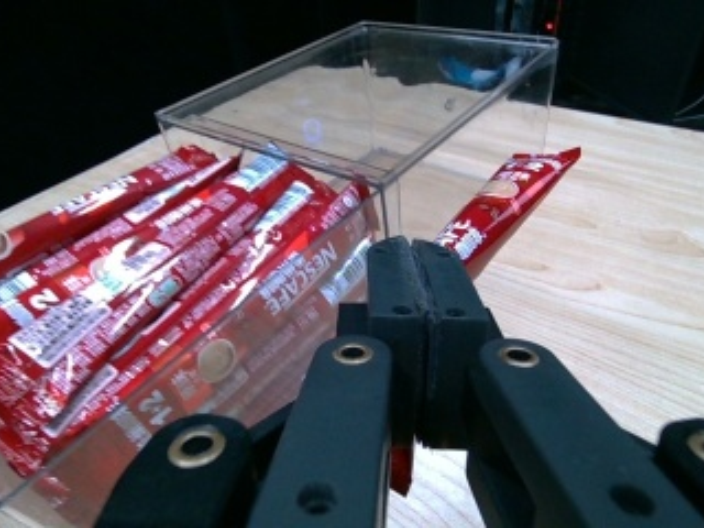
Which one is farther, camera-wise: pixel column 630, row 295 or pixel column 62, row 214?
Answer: pixel column 630, row 295
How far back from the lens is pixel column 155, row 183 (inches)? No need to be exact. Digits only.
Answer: 9
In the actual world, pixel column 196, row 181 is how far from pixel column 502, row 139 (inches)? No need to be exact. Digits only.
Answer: 6
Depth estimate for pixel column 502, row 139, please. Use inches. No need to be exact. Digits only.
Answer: 10
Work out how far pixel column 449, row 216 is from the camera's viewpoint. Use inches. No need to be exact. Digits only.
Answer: 10
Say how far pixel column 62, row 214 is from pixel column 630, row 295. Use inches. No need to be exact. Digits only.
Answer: 12
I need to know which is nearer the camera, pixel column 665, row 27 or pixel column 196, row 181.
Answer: pixel column 196, row 181
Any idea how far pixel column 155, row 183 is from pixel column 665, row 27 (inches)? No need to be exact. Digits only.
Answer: 62
